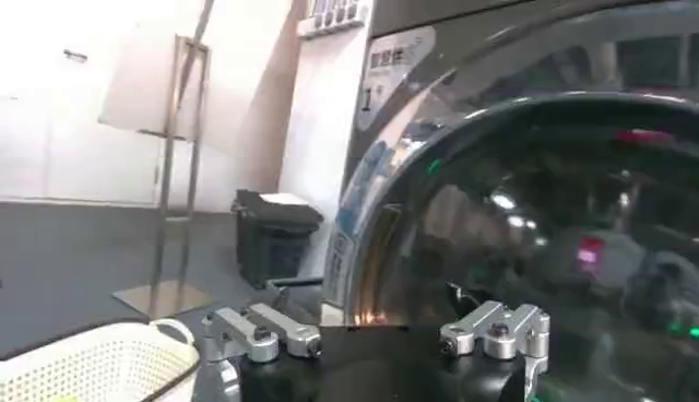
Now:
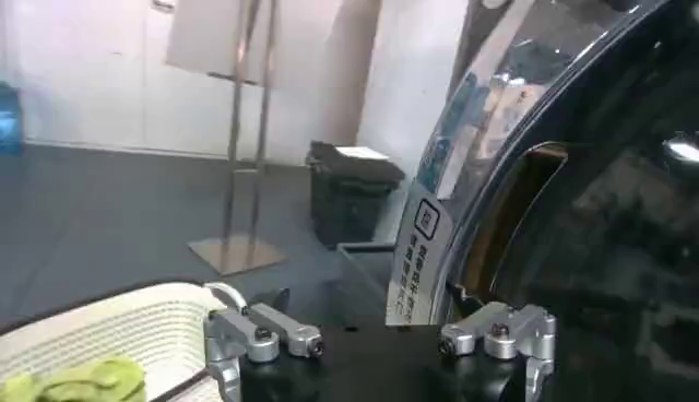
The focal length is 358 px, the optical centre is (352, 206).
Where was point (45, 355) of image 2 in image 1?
out of view
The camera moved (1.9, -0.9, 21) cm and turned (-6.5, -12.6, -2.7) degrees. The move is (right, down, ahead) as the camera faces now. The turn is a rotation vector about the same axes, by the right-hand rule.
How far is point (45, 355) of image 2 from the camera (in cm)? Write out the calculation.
Match in image 1: out of view, so can't triangulate
Depth by eye ≈ 57.6 cm
